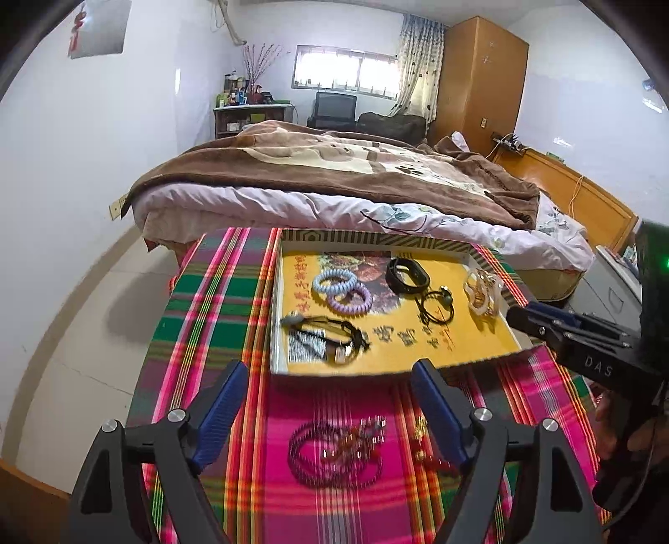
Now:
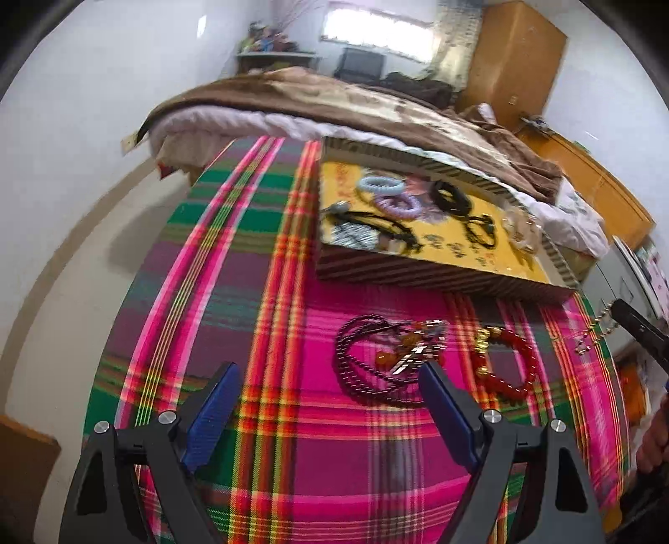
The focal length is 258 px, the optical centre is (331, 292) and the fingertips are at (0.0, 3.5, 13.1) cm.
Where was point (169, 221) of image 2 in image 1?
[154, 336]
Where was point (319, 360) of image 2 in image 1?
[278, 459]
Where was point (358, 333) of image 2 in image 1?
[308, 436]
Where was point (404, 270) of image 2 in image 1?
[344, 381]
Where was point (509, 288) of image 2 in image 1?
[457, 370]
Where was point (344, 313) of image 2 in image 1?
[297, 419]
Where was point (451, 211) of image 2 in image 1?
[406, 291]
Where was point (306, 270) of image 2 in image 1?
[266, 384]
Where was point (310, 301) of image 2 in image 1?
[270, 410]
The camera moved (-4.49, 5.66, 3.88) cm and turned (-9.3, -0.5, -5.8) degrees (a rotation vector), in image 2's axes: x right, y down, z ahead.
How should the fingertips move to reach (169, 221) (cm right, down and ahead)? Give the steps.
In image 1: (154, 336)
Lens distortion: too large to triangulate
Depth by eye ≈ 19.8 cm
Right of the camera ≈ -15.1 cm
Down from the camera ≈ -6.7 cm
From the fingertips = (right, down, depth) - fingertips = (-15.1, -6.7, 19.8) - (0.0, 3.5, 13.1) = (-15.1, -10.2, 6.7) cm
Would the fingertips close on that exact spot? no
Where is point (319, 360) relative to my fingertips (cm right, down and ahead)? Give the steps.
In image 1: (278, 459)
Lens distortion: too large to triangulate
Depth by eye ≈ 14.8 cm
Right of the camera = (x - centre x) × depth / focal length = (319 - 331) × 14.8 / 258 = -0.7 cm
Down from the camera = (y - centre y) × depth / focal length = (360 - 292) × 14.8 / 258 = 3.9 cm
From the fingertips = (right, down, depth) - fingertips = (-0.7, 3.9, 14.8) - (0.0, 3.5, 13.1) = (-0.7, 0.4, 1.7) cm
Would the fingertips close on that exact spot? no
